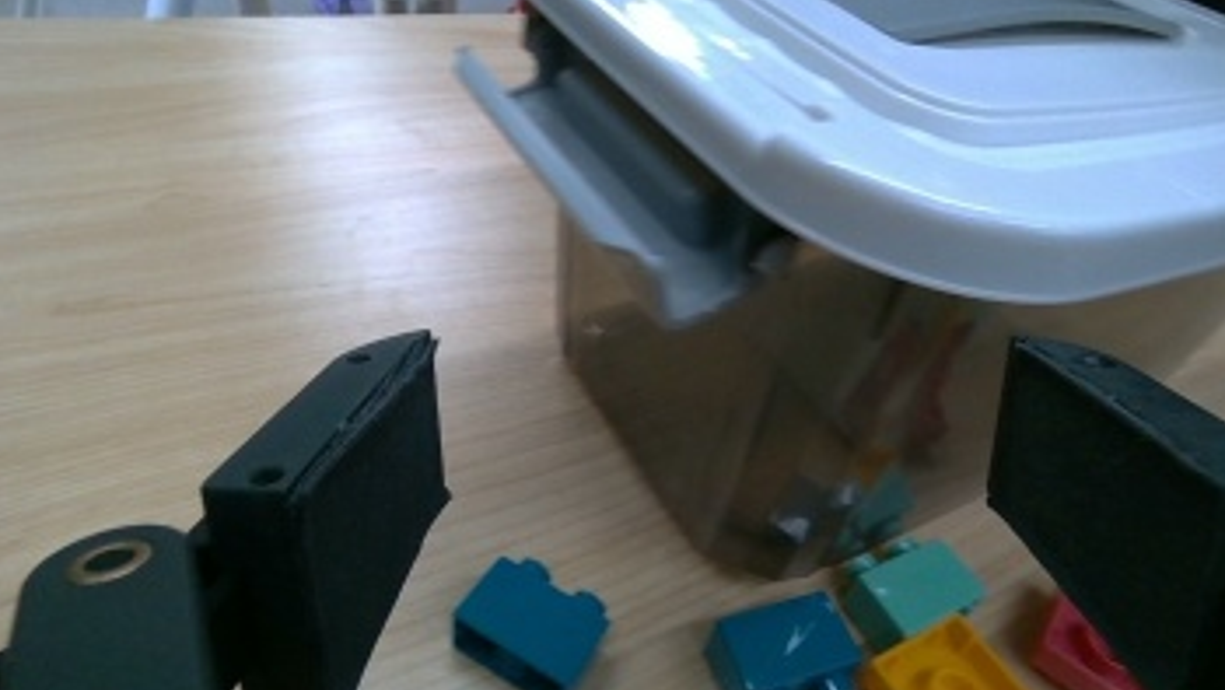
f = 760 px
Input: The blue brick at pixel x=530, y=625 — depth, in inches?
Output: 6.8 in, roughly.
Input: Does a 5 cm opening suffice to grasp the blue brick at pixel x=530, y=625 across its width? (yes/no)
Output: yes
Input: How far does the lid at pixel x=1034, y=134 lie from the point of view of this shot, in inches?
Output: It's roughly 5.5 in from the lens.
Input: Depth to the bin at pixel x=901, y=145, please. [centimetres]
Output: It's about 12.6 cm away.
